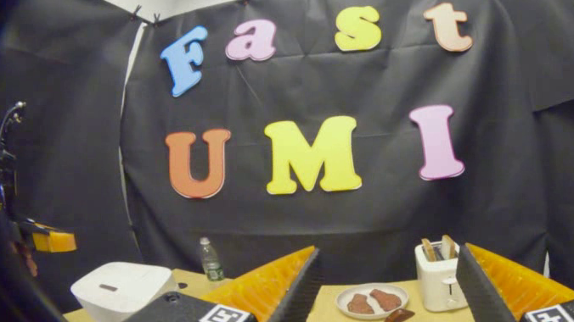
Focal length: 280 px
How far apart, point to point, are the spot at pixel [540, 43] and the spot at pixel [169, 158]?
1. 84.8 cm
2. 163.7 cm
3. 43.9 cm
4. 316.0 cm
2
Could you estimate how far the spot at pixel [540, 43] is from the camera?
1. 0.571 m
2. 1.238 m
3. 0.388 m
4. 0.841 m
1
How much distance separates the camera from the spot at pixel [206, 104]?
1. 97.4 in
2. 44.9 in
2
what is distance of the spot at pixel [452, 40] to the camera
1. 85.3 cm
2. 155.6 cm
1
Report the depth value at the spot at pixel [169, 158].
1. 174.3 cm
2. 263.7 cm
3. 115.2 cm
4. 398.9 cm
3
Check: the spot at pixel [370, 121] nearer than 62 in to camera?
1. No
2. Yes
2
